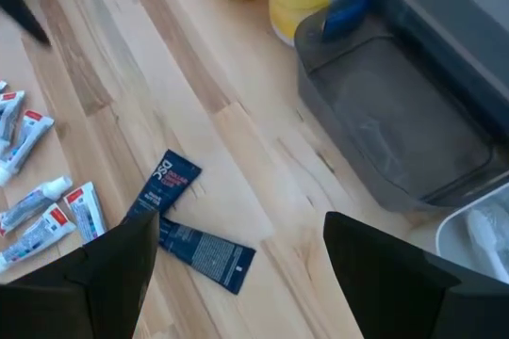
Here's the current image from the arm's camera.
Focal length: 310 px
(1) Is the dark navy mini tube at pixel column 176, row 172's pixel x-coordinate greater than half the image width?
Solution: no
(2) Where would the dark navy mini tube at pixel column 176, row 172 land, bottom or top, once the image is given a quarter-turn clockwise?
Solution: top
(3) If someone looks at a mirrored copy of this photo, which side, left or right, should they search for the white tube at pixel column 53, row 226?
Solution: right
